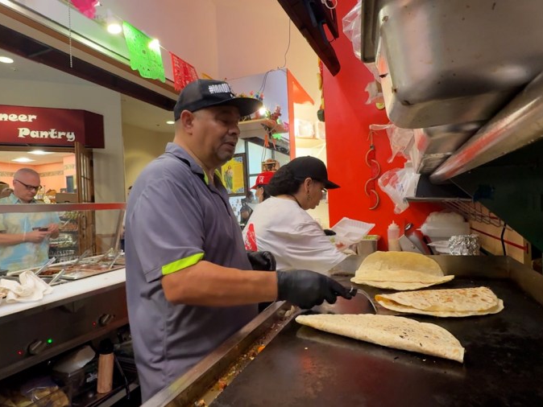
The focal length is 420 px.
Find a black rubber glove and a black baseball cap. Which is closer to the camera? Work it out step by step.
Black rubber glove: pixel (308, 288), depth ≈ 93.3 cm
Black baseball cap: pixel (213, 98), depth ≈ 104.1 cm
Compare the depths: 93.3 < 104.1
Answer: black rubber glove
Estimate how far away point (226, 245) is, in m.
1.009
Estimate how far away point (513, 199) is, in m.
1.160
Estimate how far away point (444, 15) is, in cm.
49.0
